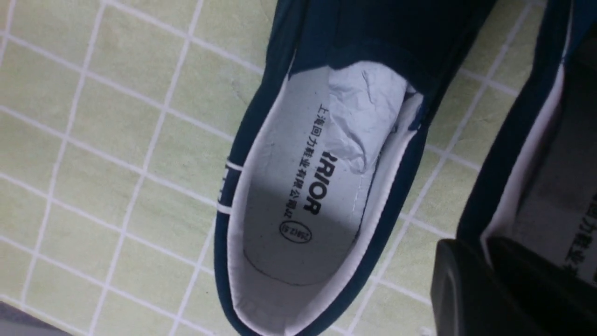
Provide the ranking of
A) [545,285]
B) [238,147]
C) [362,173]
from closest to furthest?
1. [545,285]
2. [238,147]
3. [362,173]

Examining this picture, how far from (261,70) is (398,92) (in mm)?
76

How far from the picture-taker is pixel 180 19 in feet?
0.69

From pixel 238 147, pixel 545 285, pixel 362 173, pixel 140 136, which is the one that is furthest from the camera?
pixel 140 136

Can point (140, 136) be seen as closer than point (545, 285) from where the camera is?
No

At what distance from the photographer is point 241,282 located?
16.7 cm

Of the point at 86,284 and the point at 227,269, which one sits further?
the point at 86,284

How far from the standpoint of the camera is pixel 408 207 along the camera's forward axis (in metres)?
0.22

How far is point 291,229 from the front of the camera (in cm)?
20.4

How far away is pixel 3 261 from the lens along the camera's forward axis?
0.26 metres

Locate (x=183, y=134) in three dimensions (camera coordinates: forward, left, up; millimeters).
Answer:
(225, 61, 20)

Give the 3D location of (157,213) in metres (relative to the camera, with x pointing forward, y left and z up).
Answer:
(0.239, 0.079, -0.024)

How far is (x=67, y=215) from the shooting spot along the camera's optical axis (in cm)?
24.7

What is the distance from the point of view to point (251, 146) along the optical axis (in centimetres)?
15.6

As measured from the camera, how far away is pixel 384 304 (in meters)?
0.23

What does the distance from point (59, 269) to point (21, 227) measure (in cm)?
3.4

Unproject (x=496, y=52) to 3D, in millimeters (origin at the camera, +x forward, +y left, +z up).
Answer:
(194, -90, 54)

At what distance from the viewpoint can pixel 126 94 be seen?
224 millimetres

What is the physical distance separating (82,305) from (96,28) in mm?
166

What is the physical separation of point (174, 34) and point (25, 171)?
12.0 centimetres

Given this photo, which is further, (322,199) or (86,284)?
(86,284)

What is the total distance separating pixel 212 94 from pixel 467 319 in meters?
0.17

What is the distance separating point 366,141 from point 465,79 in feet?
0.20
